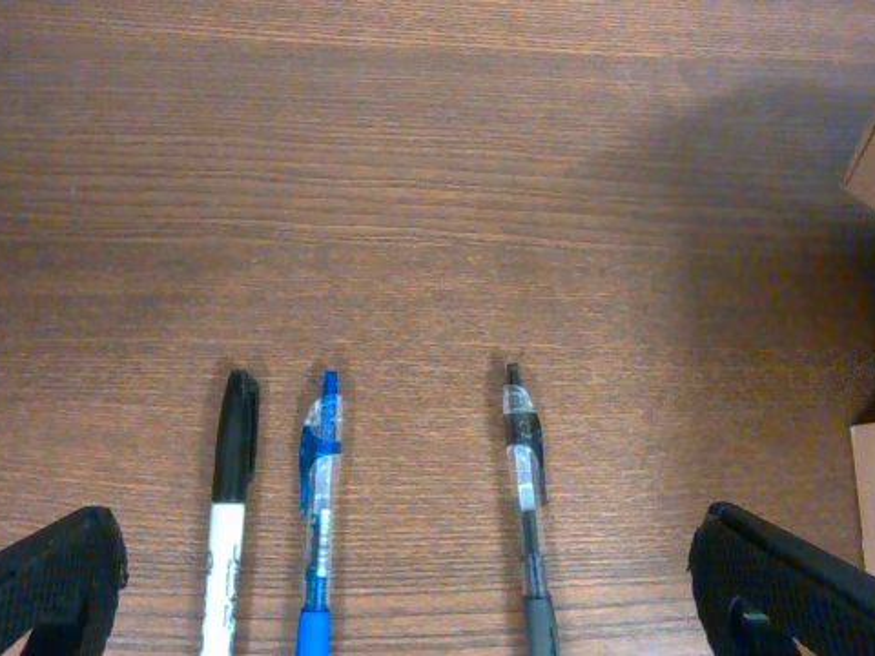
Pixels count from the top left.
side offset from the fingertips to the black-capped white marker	6.8 cm to the left.
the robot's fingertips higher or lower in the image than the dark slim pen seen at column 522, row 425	Lower.
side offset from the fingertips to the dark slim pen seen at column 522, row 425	4.2 cm to the right.
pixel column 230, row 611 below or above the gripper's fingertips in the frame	Below.
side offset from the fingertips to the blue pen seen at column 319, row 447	3.6 cm to the left.
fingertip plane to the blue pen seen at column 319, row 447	11.2 cm.
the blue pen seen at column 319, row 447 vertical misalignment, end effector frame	6.7 cm down.
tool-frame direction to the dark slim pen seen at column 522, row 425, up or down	Down.
